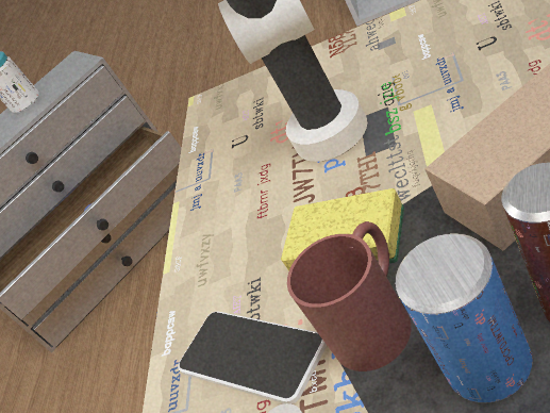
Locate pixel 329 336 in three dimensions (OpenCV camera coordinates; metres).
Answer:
(0.043, 0.103, 0.583)

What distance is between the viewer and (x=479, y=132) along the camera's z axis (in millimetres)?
649

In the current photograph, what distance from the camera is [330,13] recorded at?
2.47m

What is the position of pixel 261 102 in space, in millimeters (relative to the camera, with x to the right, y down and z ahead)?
(-18, -137, 979)

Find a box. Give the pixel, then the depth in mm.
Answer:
(536, 130), 617 mm

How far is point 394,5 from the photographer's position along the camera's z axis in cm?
228.4

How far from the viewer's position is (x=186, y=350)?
712mm

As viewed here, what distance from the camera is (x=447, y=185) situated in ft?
2.07

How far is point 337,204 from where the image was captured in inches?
28.36

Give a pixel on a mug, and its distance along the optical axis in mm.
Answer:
(361, 314), 561 mm

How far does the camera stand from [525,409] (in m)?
0.52

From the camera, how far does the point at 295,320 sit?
0.69 meters

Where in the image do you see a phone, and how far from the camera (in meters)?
[253, 356], 0.668 meters

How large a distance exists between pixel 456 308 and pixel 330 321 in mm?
128

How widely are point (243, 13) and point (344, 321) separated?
32.8 centimetres

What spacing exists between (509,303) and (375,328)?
0.12 metres
